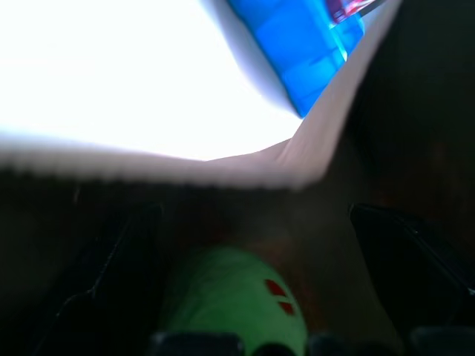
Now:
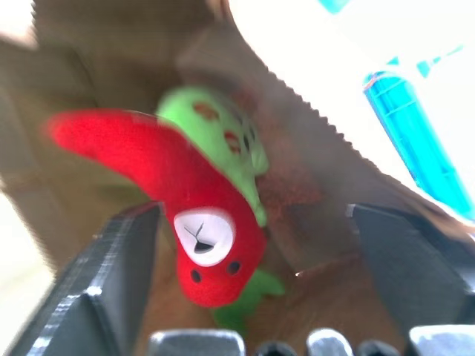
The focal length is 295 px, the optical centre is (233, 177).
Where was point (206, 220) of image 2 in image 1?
out of view
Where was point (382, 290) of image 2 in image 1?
on the gripper
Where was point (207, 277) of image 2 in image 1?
out of view
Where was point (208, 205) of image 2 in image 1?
out of view
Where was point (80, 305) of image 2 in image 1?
on the gripper
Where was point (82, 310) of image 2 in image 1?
on the gripper
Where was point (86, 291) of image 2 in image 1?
on the gripper
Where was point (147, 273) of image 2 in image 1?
on the gripper
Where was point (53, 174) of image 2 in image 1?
out of view
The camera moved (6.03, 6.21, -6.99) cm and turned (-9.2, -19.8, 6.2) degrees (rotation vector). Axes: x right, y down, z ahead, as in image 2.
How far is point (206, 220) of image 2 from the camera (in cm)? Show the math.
Match in image 1: out of view, so can't triangulate
Depth by eye ≈ 14.3 cm
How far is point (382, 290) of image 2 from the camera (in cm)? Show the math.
Match in image 1: it moves with the camera, so can't triangulate
Depth by eye ≈ 8.8 cm
